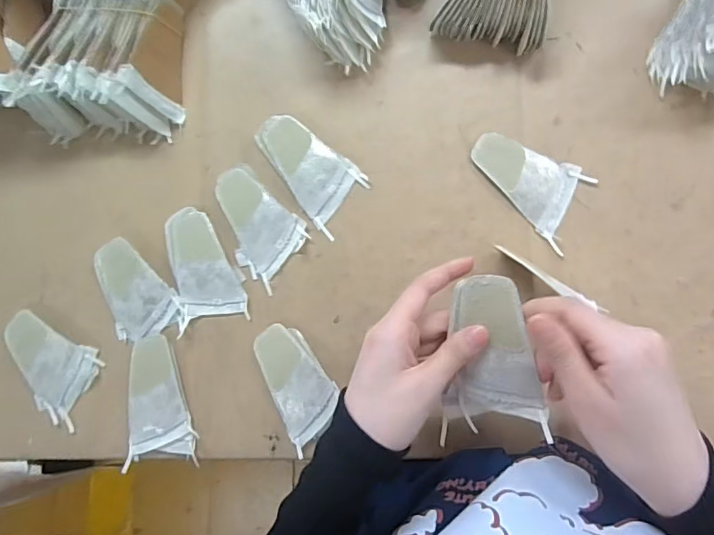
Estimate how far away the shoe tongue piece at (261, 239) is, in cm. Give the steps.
Endpoints: (218, 178), (296, 253)
Physical size ≈ 9.7 cm
Apparent size = sqrt((296 - 218)^2 + (253 - 178)^2) = 108 px
Focal length ≈ 500 px
Distance from the camera = focal length * physical size / apparent size = 500 * 9.7 / 108 = 44.9 cm
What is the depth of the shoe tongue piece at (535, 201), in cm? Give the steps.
Endpoints: (470, 153), (571, 202)
Physical size ≈ 9.7 cm
Apparent size = sqrt((571 - 470)^2 + (202 - 153)^2) = 112 px
Distance from the camera = focal length * physical size / apparent size = 500 * 9.7 / 112 = 43.3 cm
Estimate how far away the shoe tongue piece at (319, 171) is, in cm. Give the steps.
Endpoints: (274, 116), (331, 241)
Physical size ≈ 12.3 cm
Apparent size = sqrt((331 - 274)^2 + (241 - 116)^2) = 137 px
Distance from the camera = focal length * physical size / apparent size = 500 * 12.3 / 137 = 44.9 cm
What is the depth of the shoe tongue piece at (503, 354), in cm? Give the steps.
Endpoints: (474, 275), (477, 432)
Physical size ≈ 10.3 cm
Apparent size = sqrt((477 - 474)^2 + (432 - 275)^2) = 157 px
Distance from the camera = focal length * physical size / apparent size = 500 * 10.3 / 157 = 32.8 cm
